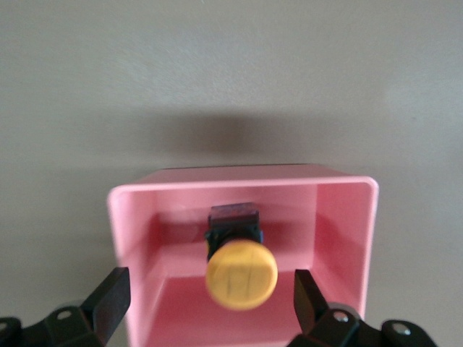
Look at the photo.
Query: Estimate how much forward motion is left before the fingertips come level with the pink box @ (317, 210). No need to be exact.
Result: Roughly 0.07 metres
Query: how much do we translate the arm in the plane normal to the approach direction to target the pink box
No need to be exact.
Result: 0.08 metres right; 0.02 metres up
Query: Should the TCP slide left or right to align with the yellow button?
Result: Right
